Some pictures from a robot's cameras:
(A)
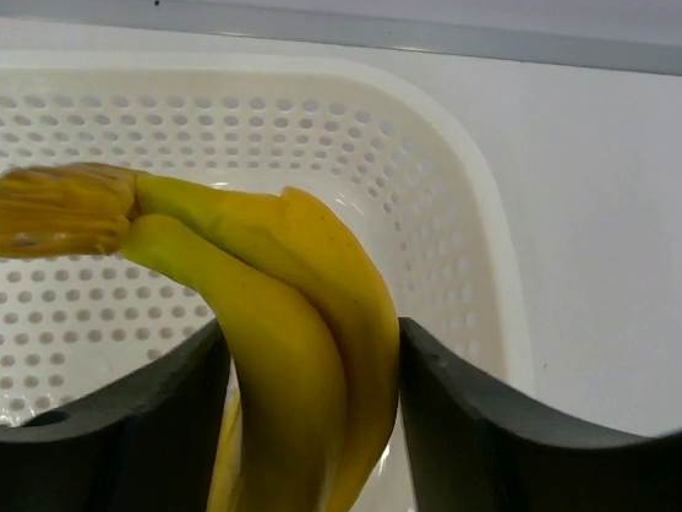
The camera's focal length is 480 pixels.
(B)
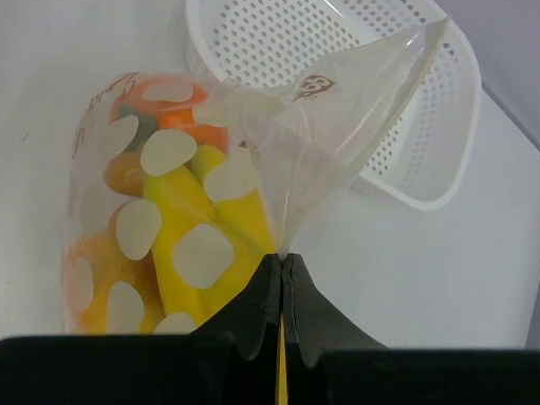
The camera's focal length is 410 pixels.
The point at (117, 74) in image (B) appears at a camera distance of 38.1 centimeters.
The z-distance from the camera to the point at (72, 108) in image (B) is 36.1 centimeters.
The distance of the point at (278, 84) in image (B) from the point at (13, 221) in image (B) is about 29.0 centimeters.
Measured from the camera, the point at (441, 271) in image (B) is 56.8 centimeters away.
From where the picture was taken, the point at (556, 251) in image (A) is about 28.3 centimeters away.
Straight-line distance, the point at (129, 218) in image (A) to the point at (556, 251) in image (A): 24.6 centimeters.
